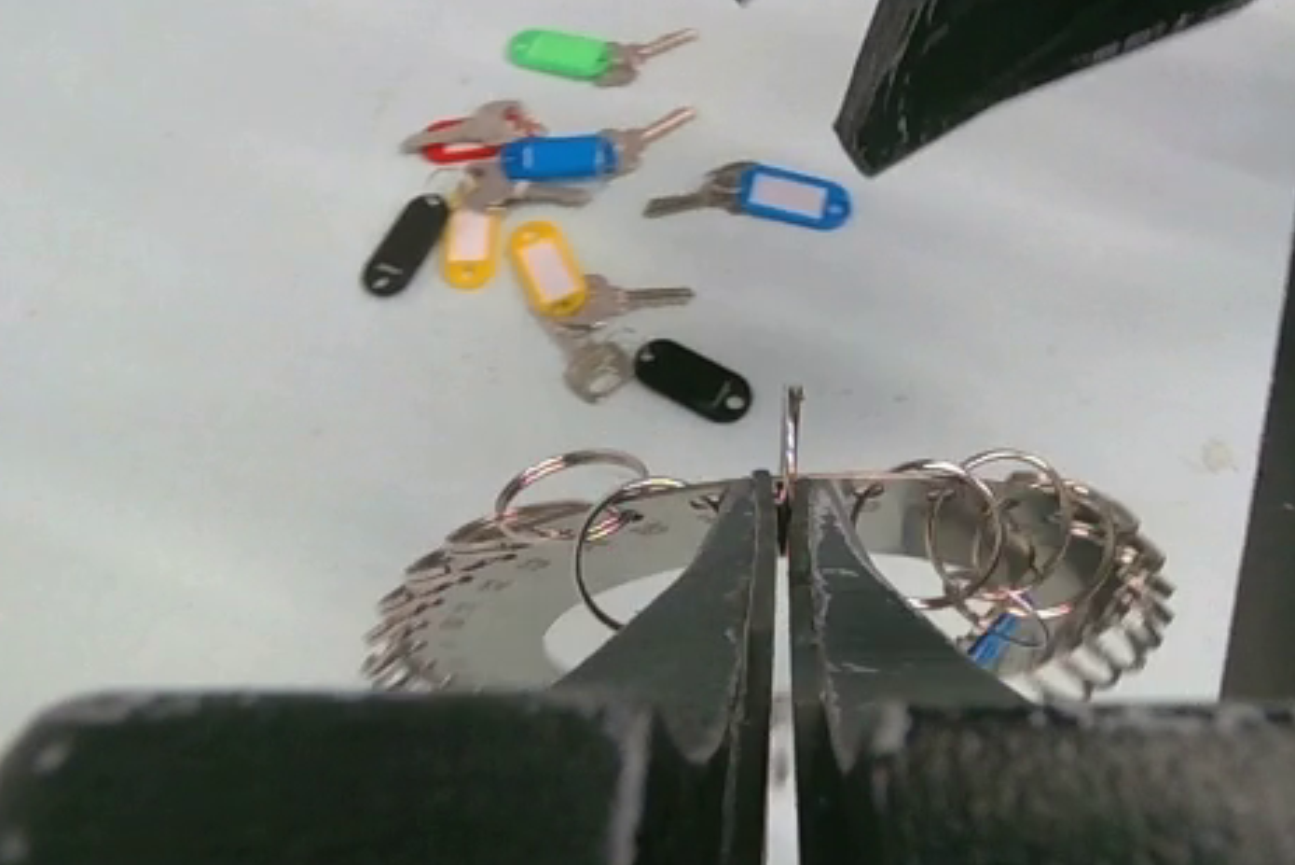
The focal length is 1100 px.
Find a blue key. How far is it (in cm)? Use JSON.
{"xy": [781, 197], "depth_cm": 45.7}
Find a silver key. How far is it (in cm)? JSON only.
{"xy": [720, 186], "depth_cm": 46.2}
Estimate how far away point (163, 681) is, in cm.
35.8
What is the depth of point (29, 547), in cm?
37.7
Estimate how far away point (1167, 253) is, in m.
0.458
